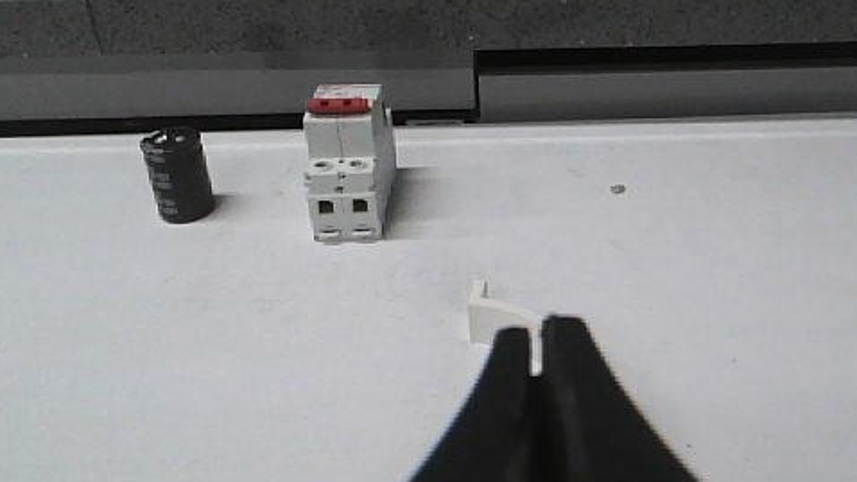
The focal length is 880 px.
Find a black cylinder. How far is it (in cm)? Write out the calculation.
Location: (173, 151)
Endpoints: (167, 130), (192, 221)
Apparent size = sqrt((192 - 167)^2 + (221 - 130)^2) = 94 px
Physical size: about 5.2 cm
Distance from the camera = focal length * physical size / apparent size = 880 * 5.2 / 94 = 48.7 cm
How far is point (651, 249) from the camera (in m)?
0.455
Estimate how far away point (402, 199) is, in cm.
50.6
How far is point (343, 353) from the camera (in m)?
0.391
